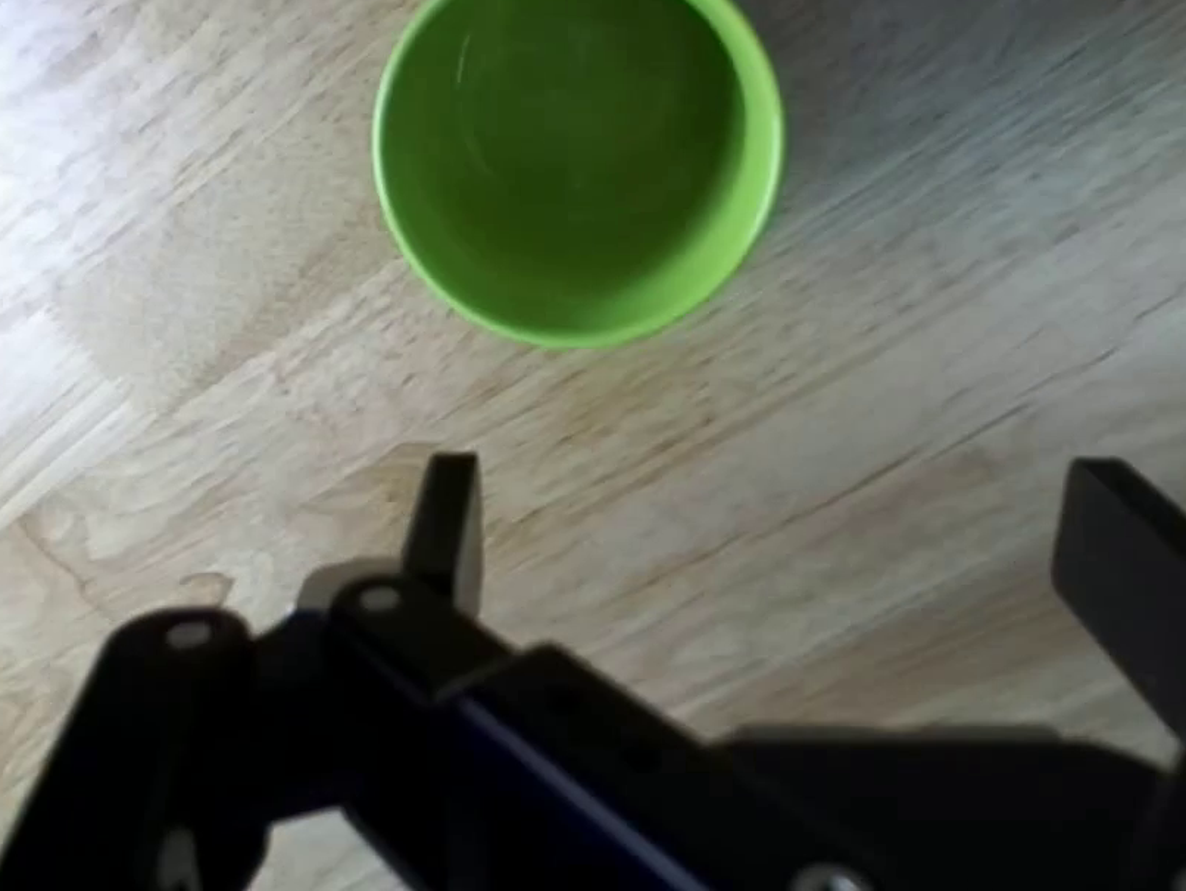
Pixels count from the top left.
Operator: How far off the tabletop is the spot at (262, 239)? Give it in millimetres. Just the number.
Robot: 0
